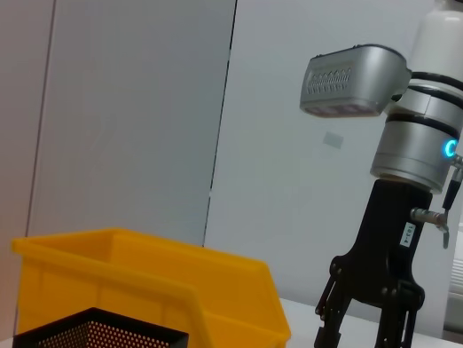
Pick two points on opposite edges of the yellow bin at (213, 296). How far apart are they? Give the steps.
Actual span ≈ 23.9 cm
Edges: (21, 275), (288, 339)
Apparent span = √((288 − 21)² + (339 − 275)²) = 275 px
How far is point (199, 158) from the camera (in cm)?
87.7
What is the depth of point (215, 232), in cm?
93.2
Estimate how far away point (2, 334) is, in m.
0.545
